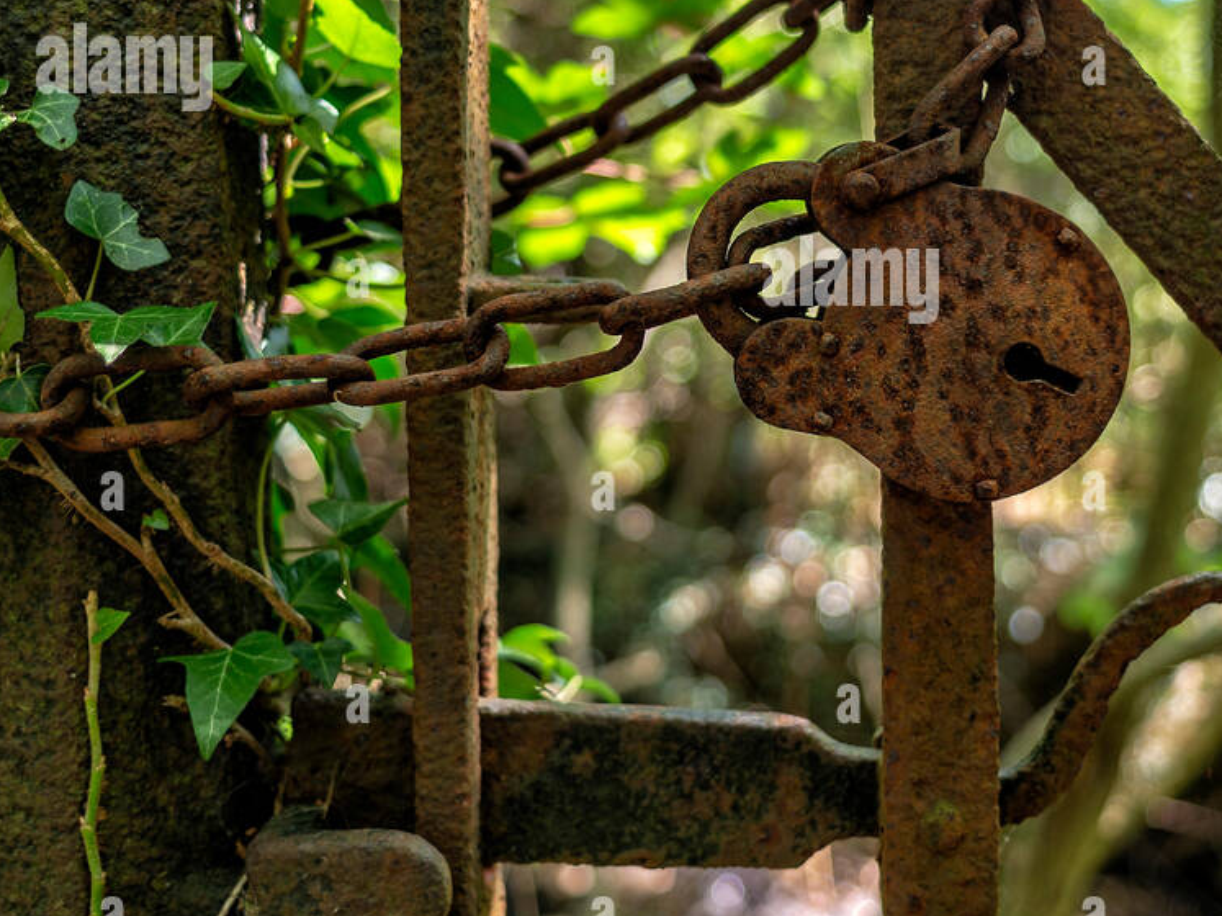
The rusty padlock: how long? (Unit: centimetres) Round it. Don't use digits.

ten centimetres

To pick up the rusty padlock, how wide is it across? (Unit: centimetres) Round it. Don't use digits.

seven centimetres

Estimate the camera's range to the thin twig near x=90, y=807. (Unit: centimetres) Round it. Don't use digits.

forty-one centimetres

